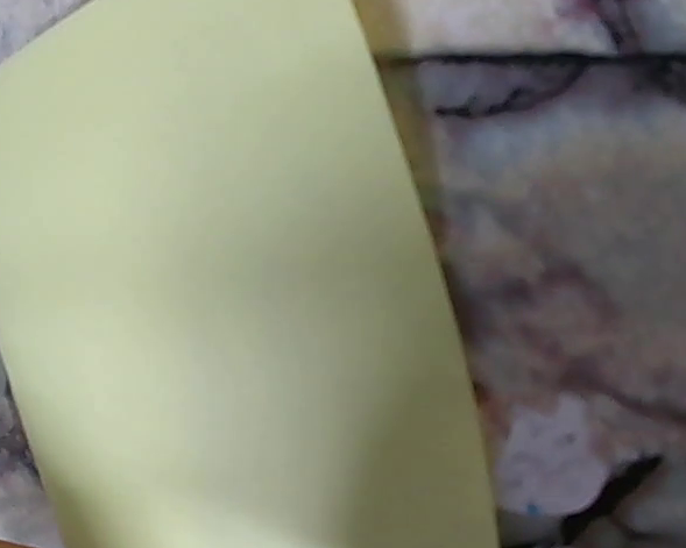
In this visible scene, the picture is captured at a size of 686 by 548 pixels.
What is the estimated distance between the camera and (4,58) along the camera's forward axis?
167 mm

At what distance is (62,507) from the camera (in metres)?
0.15

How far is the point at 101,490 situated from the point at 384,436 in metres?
0.07

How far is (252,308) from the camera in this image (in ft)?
0.37

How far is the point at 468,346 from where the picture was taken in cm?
9.4

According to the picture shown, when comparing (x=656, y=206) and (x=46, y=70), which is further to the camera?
(x=46, y=70)

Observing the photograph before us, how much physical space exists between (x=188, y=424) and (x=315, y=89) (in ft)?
0.19

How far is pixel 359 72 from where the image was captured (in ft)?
0.32

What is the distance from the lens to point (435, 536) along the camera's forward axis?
0.10 m

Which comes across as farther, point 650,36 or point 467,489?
point 467,489

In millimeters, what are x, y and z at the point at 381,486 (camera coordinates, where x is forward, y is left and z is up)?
(104, -5, -29)

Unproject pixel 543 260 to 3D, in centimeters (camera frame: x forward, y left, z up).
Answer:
(8.6, -2.2, 0.1)

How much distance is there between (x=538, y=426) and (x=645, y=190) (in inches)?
1.20

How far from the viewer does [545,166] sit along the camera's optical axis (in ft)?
0.28

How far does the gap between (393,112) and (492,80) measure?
0.048 ft

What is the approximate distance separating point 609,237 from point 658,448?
0.078 feet

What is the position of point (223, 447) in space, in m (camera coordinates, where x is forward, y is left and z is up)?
(0.120, 0.019, -0.027)

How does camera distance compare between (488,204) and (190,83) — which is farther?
(190,83)

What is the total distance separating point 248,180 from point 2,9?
100mm

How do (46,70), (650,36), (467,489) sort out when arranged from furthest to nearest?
(46,70), (467,489), (650,36)

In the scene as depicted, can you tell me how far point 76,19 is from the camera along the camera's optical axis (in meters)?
0.13

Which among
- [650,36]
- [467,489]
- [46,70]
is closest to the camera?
[650,36]

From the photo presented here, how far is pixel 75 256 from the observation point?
13.7 centimetres
